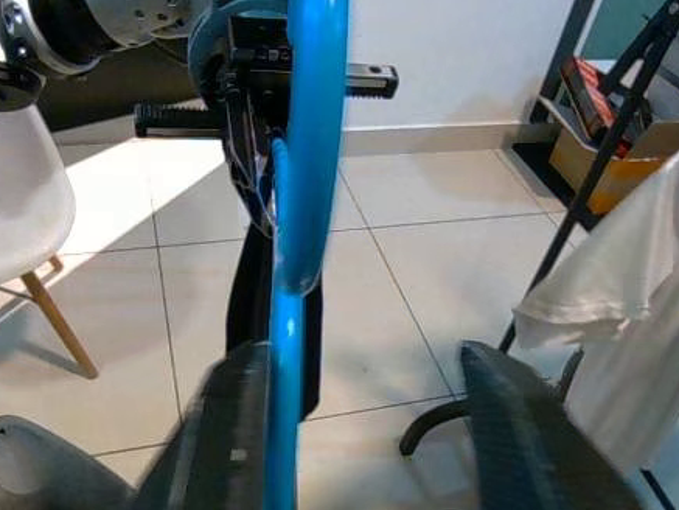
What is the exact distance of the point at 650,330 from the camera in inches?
24.86

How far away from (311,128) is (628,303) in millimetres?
567

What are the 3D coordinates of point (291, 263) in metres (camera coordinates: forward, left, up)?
(0.100, 0.008, -0.001)

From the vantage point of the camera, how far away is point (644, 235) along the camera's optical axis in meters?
0.570

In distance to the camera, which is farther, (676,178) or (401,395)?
(401,395)

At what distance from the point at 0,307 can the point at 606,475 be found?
1392 mm

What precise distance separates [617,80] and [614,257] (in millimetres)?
235

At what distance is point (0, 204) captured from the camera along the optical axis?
98.3cm

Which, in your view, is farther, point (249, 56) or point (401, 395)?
point (401, 395)

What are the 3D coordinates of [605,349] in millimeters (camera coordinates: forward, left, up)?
(659, -274, -97)

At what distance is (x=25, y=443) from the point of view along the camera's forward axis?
45.2cm

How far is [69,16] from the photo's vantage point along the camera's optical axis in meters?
0.334

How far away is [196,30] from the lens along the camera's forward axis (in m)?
0.265

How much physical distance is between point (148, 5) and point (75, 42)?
0.180ft

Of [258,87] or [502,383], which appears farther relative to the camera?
[258,87]

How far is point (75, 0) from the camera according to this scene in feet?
1.076

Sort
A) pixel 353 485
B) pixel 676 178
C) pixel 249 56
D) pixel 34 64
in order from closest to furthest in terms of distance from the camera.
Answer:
pixel 249 56 < pixel 34 64 < pixel 676 178 < pixel 353 485

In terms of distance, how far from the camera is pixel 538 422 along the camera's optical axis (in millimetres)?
83

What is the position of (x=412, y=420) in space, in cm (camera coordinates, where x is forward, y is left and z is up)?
(104.0, -11.9, -27.3)

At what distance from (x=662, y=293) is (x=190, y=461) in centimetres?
62.0

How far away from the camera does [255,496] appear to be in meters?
0.070

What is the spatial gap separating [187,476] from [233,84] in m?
0.183

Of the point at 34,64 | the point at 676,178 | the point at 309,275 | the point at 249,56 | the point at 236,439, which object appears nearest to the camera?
the point at 236,439
